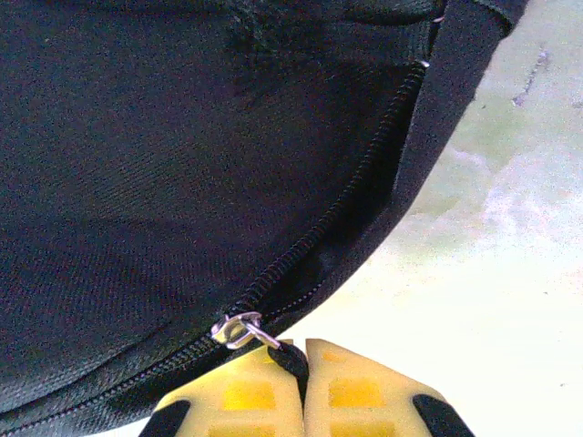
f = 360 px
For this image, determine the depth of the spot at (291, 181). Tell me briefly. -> About 5.9 inches from the camera.
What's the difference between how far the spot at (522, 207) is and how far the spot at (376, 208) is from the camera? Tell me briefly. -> 0.9 inches, approximately.
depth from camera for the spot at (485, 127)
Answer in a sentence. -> The depth is 6.0 inches.
